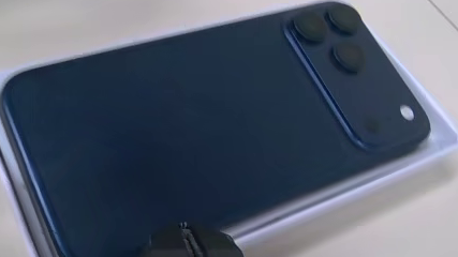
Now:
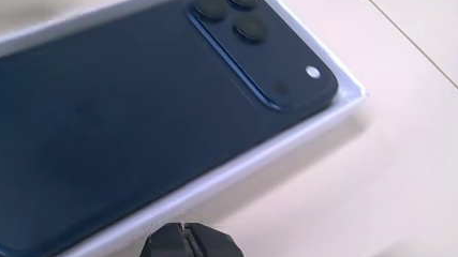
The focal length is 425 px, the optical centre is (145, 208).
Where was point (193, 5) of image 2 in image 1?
[293, 23]
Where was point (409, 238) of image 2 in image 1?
out of view
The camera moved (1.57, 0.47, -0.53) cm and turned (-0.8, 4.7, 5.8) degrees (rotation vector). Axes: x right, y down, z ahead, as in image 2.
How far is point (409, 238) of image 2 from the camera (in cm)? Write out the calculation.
Match in image 1: out of view, so can't triangulate
Estimated depth ≈ 16.1 cm
